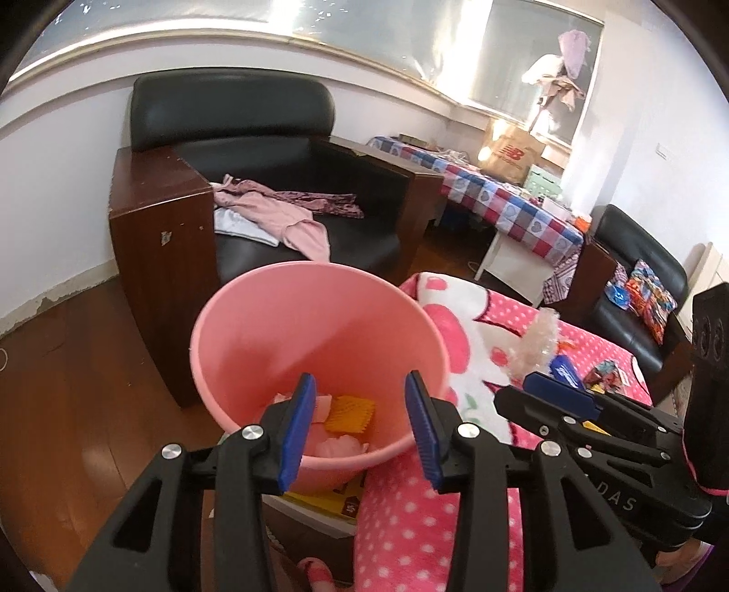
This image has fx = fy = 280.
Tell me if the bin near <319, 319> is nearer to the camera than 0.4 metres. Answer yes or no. Yes.
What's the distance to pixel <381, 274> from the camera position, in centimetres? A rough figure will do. Roughly 82 centimetres.
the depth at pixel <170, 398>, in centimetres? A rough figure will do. Roughly 60 centimetres.
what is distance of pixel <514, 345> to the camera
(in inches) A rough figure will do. Roughly 13 inches.
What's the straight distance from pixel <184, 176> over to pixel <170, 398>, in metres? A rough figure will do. Roughly 0.56 metres.
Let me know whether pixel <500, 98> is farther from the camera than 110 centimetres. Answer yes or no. Yes.
